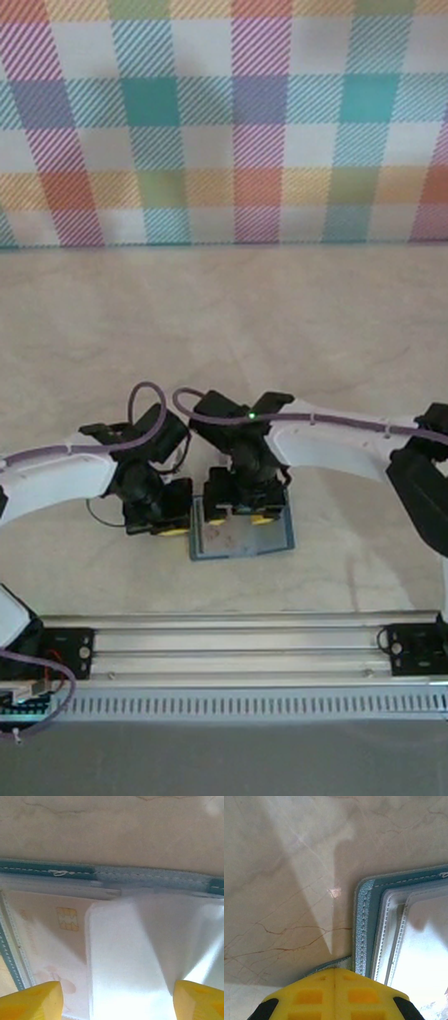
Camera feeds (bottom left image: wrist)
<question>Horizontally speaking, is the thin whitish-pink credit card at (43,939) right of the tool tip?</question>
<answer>No</answer>
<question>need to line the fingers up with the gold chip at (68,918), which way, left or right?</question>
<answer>Easy: left.</answer>
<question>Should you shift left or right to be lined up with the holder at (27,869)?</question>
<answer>Easy: left.</answer>
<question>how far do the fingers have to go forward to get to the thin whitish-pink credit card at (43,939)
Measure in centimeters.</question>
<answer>About 1.3 cm.</answer>
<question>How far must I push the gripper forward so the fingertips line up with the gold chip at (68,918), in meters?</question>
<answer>Close to 0.009 m.</answer>
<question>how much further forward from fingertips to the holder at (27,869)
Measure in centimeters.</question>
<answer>About 1.7 cm.</answer>
